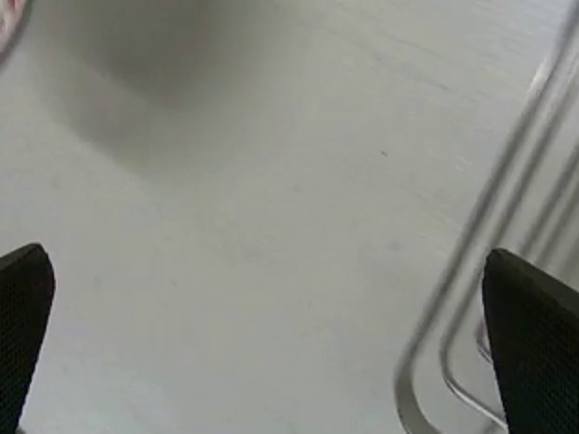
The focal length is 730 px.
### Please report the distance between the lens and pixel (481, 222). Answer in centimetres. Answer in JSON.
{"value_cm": 35.3}

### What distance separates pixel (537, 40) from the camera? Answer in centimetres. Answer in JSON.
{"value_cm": 32.6}

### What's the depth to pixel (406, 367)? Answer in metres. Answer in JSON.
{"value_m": 0.386}

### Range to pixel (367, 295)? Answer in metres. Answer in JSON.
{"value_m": 0.393}

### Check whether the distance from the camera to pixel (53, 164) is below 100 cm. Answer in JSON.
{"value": true}

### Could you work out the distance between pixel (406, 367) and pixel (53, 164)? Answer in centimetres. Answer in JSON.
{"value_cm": 29.3}

